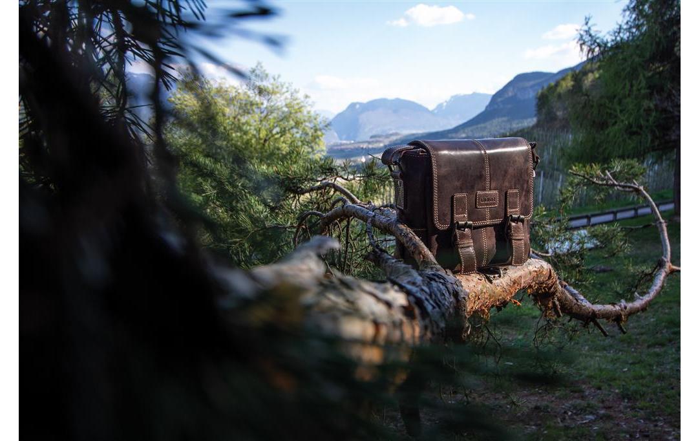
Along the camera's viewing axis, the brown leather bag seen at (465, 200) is one hundred twenty-nine centimetres out.
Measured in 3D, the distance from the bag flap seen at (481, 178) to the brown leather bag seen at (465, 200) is six centimetres.
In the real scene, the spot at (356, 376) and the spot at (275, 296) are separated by nine centimetres, point to point.
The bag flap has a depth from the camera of one hundred thirty-one centimetres.
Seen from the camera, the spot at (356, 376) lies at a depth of forty-seven centimetres.
